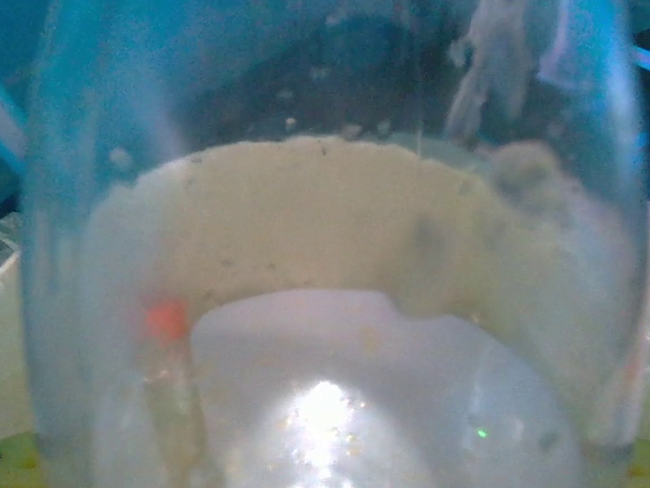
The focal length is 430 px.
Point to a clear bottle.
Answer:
[322,264]

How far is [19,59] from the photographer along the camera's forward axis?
0.548 feet

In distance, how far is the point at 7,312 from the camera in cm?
17.2

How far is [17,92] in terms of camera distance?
0.173 meters

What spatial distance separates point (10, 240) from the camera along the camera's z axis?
0.568 feet
